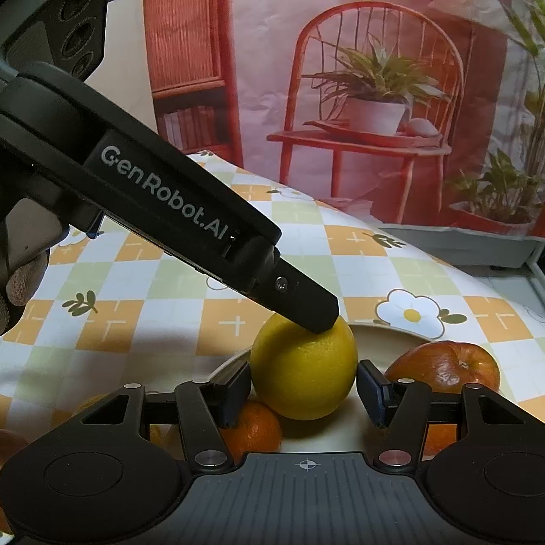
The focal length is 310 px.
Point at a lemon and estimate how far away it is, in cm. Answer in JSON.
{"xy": [302, 373], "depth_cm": 12.3}
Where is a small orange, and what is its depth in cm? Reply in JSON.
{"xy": [256, 432], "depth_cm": 13.4}
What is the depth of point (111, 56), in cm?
65.3
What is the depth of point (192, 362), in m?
0.201
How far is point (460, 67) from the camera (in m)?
0.523
